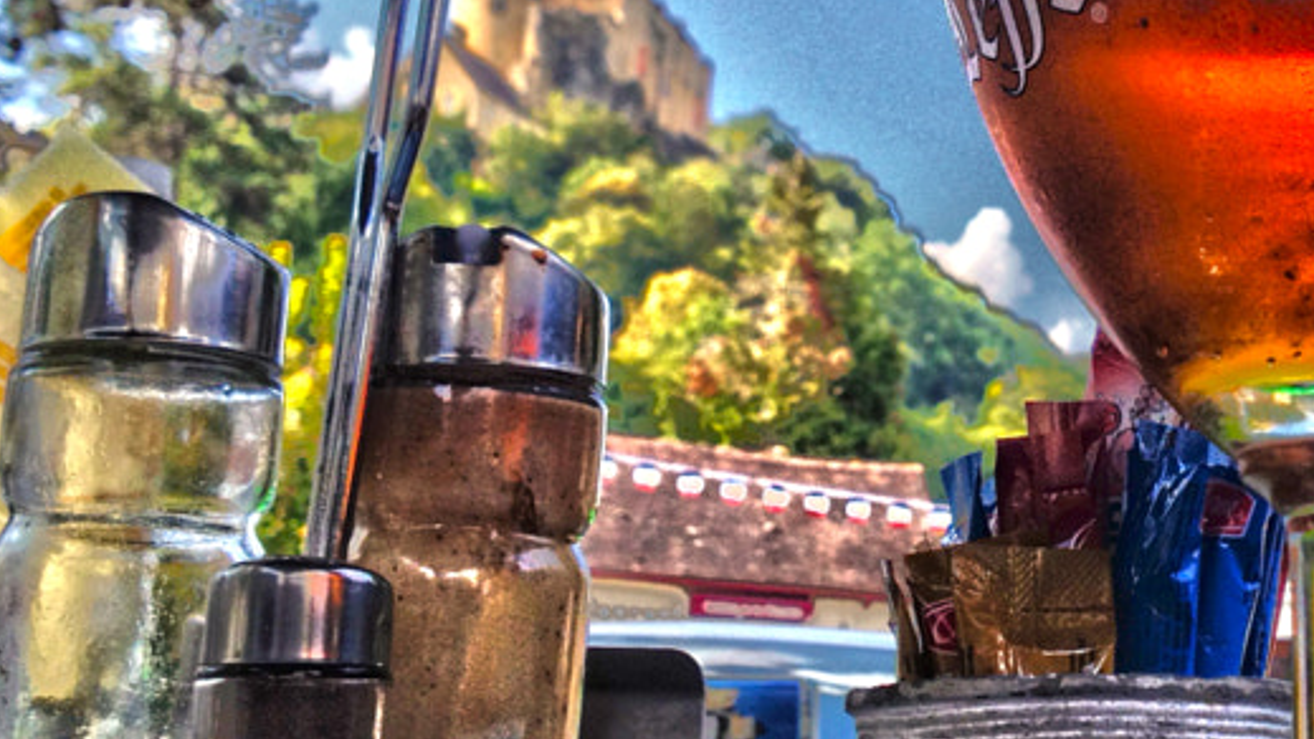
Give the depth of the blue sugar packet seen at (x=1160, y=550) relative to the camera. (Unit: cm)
About 65.9 centimetres.
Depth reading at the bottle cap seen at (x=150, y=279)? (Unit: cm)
About 68.5 centimetres.
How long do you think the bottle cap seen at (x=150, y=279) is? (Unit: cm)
About 5.1 centimetres.
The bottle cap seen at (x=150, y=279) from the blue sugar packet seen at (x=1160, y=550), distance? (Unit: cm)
About 20.6 centimetres.
